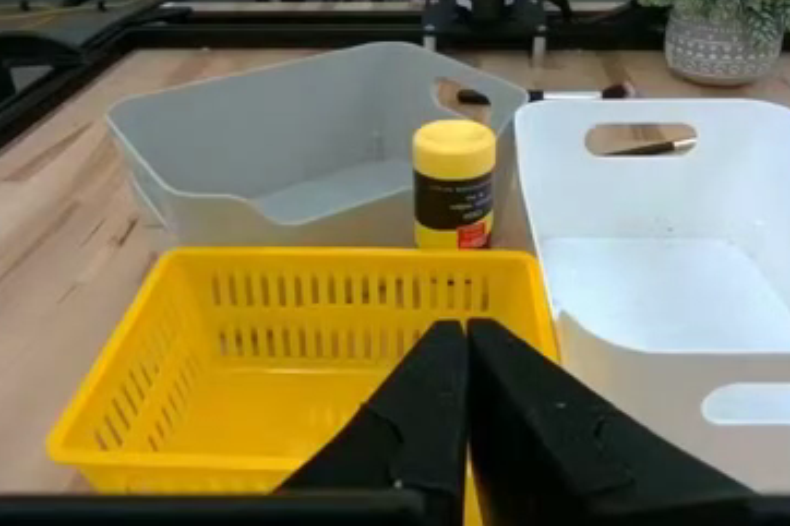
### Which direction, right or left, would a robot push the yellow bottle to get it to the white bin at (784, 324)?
Right.

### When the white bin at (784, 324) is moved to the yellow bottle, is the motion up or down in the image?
Up.

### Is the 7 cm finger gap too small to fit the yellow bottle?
No.

